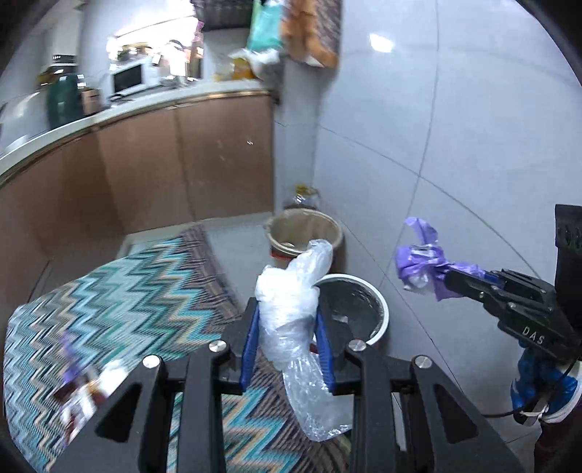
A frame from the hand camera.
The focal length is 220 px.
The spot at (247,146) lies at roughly 999mm from the camera.
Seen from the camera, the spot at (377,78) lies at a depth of 430mm.
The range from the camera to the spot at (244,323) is 92mm.
